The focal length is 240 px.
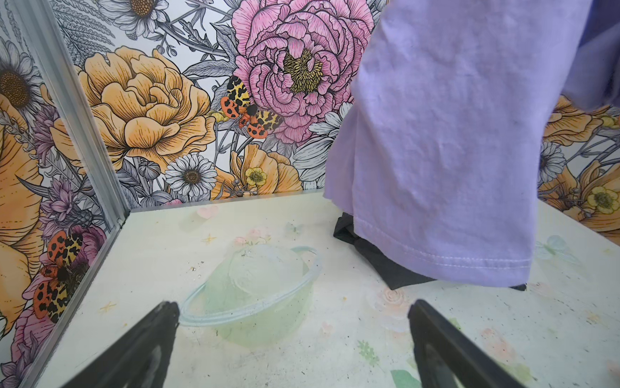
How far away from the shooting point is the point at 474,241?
222 millimetres

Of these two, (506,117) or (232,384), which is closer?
(506,117)

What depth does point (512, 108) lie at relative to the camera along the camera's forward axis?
18.8 centimetres

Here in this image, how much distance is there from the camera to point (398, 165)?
9.10 inches

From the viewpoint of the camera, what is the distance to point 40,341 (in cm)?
37.5

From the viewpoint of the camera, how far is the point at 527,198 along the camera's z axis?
0.651 ft

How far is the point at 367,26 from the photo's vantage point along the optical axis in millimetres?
542

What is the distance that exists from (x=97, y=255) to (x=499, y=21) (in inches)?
29.72

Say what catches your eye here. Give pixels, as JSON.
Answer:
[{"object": "clear pale-green plastic bowl", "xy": [252, 295]}]

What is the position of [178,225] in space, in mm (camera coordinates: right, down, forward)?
(-313, 69, 553)

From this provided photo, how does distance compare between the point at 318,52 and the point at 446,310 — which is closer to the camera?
the point at 446,310

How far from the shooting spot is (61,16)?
1.280ft

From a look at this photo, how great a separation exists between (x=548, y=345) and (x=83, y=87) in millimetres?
931

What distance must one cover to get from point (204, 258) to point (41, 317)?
0.261 m

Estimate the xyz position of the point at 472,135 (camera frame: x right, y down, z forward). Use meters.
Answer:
(0.131, -0.045, 0.203)

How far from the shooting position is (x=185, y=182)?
2.034 ft

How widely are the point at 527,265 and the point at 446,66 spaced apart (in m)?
0.165

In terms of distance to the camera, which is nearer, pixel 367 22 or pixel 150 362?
pixel 150 362
